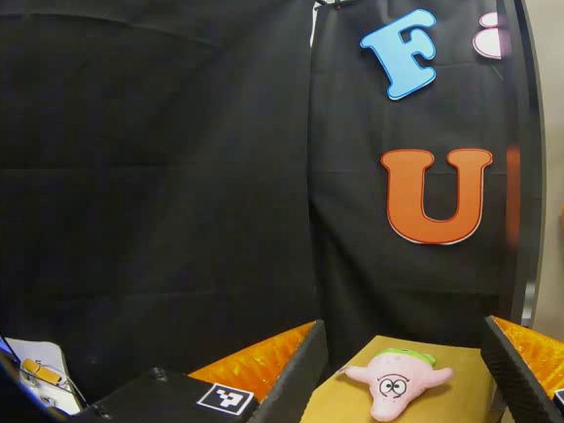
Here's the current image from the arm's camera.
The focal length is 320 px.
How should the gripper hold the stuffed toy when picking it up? Gently, around its soft body.
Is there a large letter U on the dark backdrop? Yes, a large letter U is on the dark backdrop.
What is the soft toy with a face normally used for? It is normally used for play or cuddling.
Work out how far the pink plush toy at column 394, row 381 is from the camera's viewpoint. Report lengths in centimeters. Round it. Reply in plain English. About 48 centimeters from the camera.
